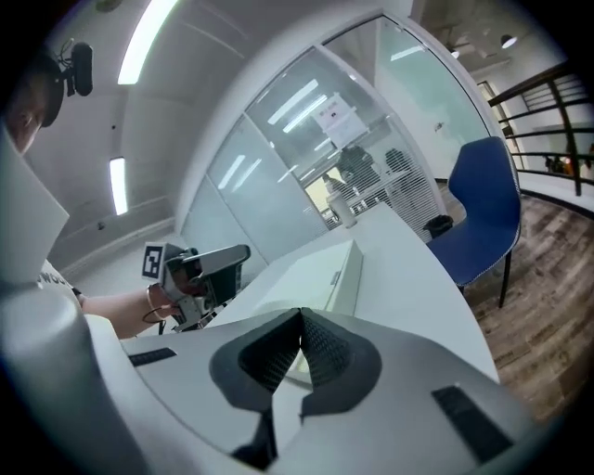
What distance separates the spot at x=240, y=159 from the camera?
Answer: Close to 149.4 cm.
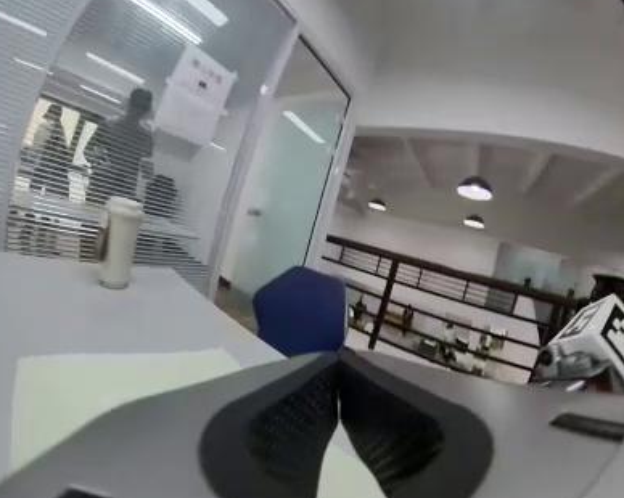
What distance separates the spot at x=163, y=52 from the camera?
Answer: Close to 81.6 cm.
